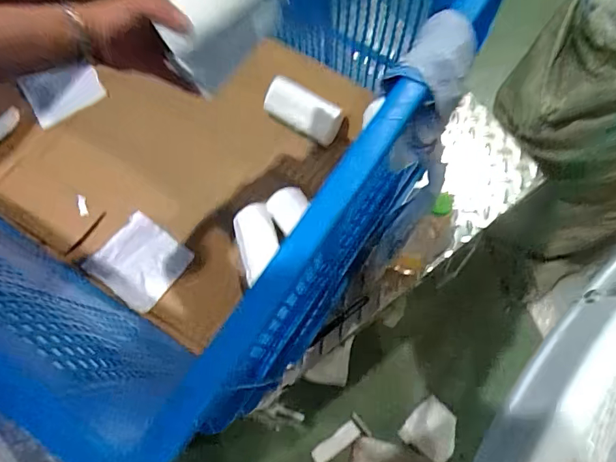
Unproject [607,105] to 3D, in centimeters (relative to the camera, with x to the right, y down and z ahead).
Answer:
(45.8, -19.1, 71.0)

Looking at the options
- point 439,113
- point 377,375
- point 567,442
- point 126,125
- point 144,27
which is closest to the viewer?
point 439,113

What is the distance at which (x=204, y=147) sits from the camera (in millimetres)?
866

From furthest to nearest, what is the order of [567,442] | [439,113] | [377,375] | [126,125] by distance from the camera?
[377,375] > [126,125] > [567,442] > [439,113]

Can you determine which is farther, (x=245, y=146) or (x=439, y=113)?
(x=245, y=146)

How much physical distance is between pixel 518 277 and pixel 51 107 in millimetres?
1086

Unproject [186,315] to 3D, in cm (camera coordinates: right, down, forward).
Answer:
(-19.4, 13.5, 74.6)

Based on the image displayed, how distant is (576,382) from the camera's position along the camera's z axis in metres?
0.39

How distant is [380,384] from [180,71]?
900mm

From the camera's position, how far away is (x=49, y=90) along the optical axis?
2.695 ft

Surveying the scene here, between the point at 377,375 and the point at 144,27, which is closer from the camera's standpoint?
the point at 144,27

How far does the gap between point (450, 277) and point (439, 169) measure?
81.6 centimetres

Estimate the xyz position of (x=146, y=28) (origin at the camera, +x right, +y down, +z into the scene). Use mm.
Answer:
(-162, -203, 484)

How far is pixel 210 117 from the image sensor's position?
0.82 meters

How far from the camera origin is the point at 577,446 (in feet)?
1.22

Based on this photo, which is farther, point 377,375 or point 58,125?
point 377,375

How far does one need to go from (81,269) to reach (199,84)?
0.41 metres

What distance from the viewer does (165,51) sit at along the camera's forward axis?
50.4 cm

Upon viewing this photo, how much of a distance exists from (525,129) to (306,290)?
2.139 feet

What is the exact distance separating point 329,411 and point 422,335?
30.0 cm

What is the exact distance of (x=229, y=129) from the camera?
83.5 centimetres

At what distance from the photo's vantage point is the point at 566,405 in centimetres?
38.4

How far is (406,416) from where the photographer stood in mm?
1134
